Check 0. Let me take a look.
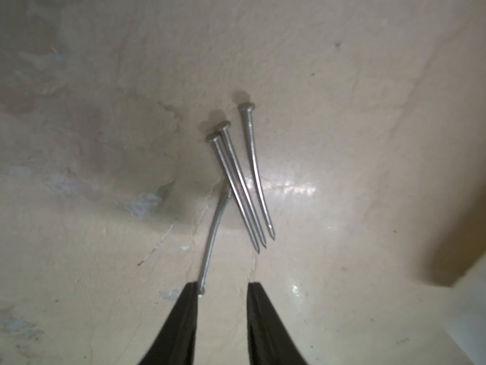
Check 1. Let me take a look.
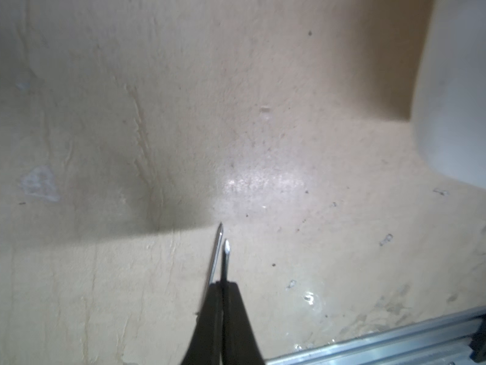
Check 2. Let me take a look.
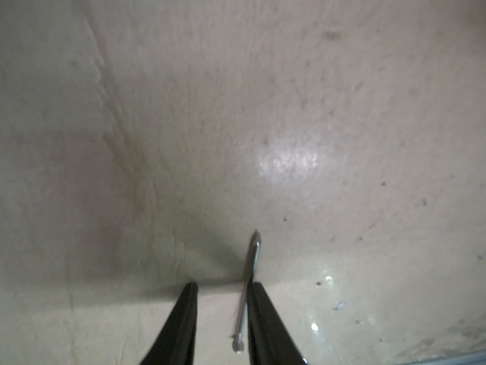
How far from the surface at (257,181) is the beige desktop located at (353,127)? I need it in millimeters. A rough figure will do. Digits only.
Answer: 35
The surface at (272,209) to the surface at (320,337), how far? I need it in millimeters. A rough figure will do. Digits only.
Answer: 97
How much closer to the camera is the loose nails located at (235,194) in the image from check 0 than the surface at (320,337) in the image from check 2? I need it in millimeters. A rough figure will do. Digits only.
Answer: 22
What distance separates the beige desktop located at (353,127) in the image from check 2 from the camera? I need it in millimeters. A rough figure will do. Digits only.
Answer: 68
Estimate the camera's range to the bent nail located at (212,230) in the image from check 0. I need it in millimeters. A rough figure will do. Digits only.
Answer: 113
